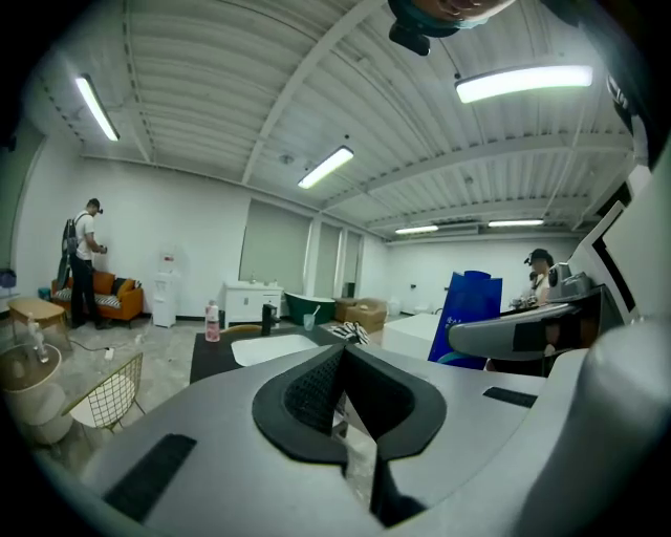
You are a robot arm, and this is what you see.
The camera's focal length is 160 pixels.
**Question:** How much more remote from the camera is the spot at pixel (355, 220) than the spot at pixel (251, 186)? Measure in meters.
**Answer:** 1.81

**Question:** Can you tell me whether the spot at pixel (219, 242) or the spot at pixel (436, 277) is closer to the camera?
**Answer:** spot at pixel (219, 242)

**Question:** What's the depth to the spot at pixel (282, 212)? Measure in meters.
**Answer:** 3.44

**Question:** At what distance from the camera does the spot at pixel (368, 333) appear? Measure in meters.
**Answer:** 3.06

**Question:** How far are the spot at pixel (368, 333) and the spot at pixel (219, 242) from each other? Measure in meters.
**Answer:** 3.44

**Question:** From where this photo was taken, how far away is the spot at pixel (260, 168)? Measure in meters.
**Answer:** 2.40

